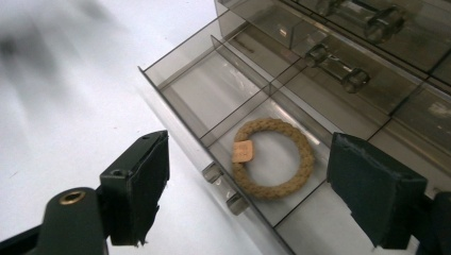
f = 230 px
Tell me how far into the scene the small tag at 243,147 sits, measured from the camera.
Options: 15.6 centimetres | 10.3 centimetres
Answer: 15.6 centimetres
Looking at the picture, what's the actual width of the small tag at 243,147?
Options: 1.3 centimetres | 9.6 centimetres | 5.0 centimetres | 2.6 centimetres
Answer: 1.3 centimetres
